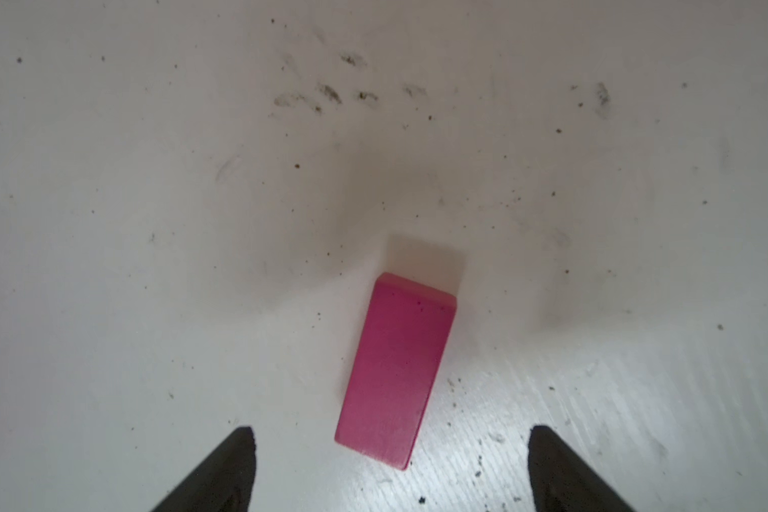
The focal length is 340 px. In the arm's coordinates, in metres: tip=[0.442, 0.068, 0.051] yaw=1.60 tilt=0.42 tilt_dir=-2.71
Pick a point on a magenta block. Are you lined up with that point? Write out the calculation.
Magenta block: at (396, 371)
Going straight down, the gripper lands at: (402, 403)
Offset right in the picture ≈ -0.003 m
Offset up in the picture ≈ 0.011 m
Picture right, in the arm's axes = (cos(yaw), sin(yaw)) = (cos(1.60), sin(1.60)) = (-0.029, 1.000)
Picture up, in the arm's axes = (-sin(yaw), cos(yaw)) = (-1.000, -0.029)
Move = offset right × picture right + offset up × picture up = -0.003 × (-0.029, 1.000) + 0.011 × (-1.000, -0.029) = (-0.011, -0.003) m
New position = tip + move = (0.442, 0.068) + (-0.011, -0.003) = (0.431, 0.065) m
Length of the move = √((-0.011)² + (-0.003)²) = 0.011 m
Lined up (within 0.02 m)? 0.011 < 0.02, so yes
